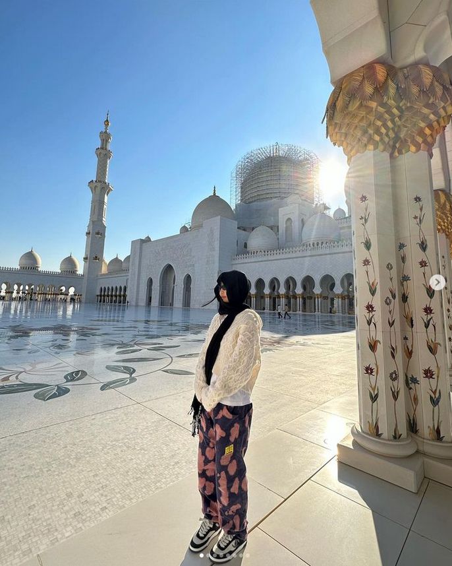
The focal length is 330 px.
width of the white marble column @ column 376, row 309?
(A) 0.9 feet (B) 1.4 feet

(B)

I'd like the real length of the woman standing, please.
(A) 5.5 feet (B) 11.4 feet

(A)

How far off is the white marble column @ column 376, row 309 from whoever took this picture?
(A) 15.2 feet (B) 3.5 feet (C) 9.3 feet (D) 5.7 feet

(C)

